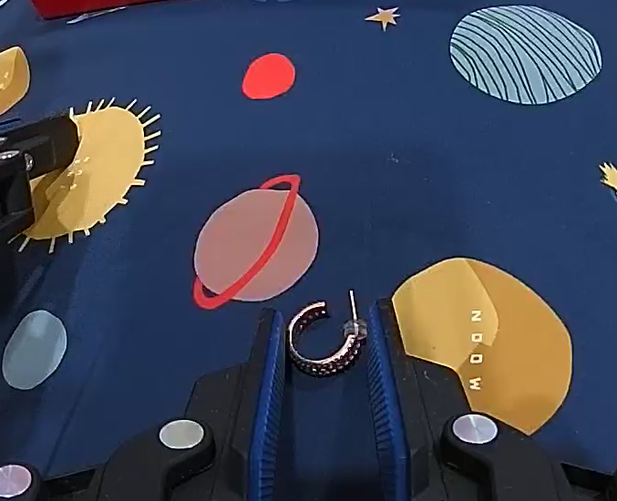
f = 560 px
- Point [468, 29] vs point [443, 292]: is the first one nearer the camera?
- no
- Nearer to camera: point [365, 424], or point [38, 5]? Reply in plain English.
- point [365, 424]
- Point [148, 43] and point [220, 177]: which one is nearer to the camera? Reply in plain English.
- Point [220, 177] is closer to the camera.
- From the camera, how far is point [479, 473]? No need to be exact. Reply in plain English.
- Approximately 3 inches.
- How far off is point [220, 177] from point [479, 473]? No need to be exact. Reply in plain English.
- Straight line: 5 inches.
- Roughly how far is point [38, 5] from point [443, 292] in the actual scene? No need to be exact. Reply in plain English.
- Looks like 10 inches.
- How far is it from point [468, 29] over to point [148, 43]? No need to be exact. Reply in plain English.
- Around 5 inches.
